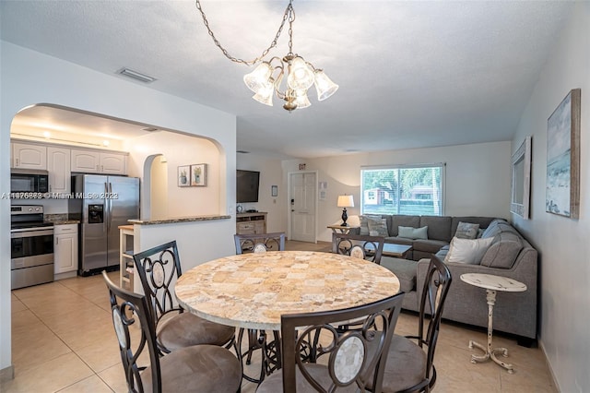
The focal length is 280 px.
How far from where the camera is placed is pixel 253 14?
1591 mm

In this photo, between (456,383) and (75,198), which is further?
(75,198)

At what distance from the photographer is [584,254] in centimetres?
137

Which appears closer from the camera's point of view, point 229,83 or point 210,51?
point 210,51

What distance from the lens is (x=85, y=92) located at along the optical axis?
2291 millimetres

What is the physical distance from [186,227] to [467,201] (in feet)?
17.4

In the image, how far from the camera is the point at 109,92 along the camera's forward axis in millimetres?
2434

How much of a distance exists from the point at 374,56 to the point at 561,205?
4.99ft

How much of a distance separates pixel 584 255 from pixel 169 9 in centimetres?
251

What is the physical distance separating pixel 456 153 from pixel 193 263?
537 cm

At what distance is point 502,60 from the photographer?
214 centimetres

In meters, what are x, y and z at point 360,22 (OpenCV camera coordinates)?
(0.39, -1.02, 1.66)

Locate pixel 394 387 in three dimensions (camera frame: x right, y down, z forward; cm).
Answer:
(41, 78, 115)

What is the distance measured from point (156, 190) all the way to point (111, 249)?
148cm

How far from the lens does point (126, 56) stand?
2100 mm

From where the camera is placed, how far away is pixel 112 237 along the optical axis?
15.2 feet

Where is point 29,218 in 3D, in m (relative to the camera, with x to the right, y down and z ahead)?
(-3.84, 0.31, 4.07)

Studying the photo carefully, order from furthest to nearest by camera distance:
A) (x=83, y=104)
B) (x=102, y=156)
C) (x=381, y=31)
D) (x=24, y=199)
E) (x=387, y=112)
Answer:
1. (x=102, y=156)
2. (x=24, y=199)
3. (x=387, y=112)
4. (x=83, y=104)
5. (x=381, y=31)

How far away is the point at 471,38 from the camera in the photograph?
1.82 metres

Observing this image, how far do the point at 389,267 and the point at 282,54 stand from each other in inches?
102

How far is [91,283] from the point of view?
13.1 feet

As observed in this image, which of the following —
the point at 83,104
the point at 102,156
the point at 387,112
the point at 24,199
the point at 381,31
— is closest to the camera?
the point at 381,31

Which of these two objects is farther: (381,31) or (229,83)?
(229,83)
